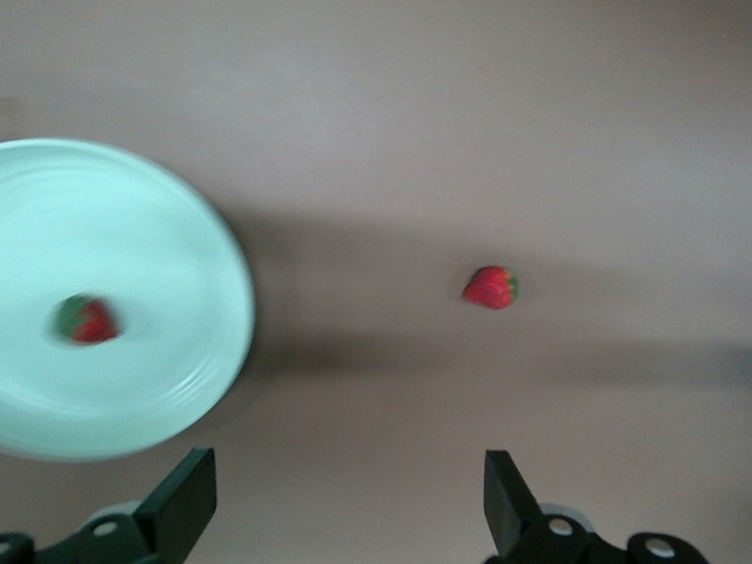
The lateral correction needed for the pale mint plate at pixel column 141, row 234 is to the left.
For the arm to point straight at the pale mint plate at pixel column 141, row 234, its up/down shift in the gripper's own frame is 3.3 inches up.
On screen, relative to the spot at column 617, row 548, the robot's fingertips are higher.
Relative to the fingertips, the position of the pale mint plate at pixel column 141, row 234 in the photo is higher.
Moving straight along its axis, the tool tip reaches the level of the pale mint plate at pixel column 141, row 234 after 5.0 inches.
